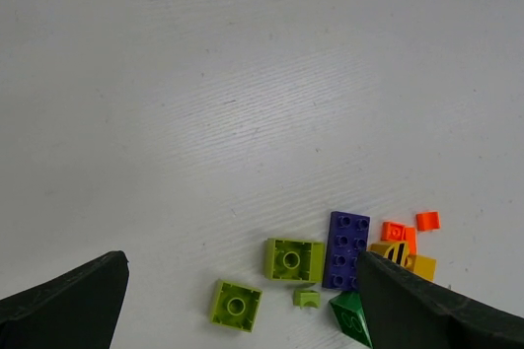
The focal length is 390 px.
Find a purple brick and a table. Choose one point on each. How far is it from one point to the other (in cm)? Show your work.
Purple brick: pixel (345, 249), depth ≈ 31.4 cm
Table: pixel (183, 95), depth ≈ 29.9 cm
Gap across the image ≈ 17.8 cm
Depth gap = 31.4 − 29.9 = 1.5 cm
Total distance = √(gap across the image² + depth gap²) = √(17.8² + 1.5²) = 17.9 cm
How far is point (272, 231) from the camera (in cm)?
31.1
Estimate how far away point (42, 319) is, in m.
0.09
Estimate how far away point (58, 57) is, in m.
0.28
